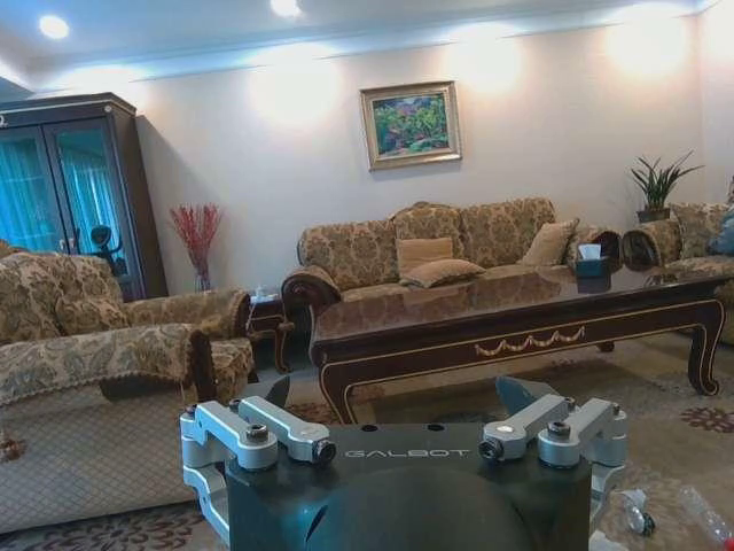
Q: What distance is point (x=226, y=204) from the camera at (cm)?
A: Around 369 cm.
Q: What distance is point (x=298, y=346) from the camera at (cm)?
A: Around 355 cm.
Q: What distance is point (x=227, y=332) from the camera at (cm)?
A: Around 223 cm.
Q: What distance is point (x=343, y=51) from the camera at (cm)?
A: Around 366 cm.
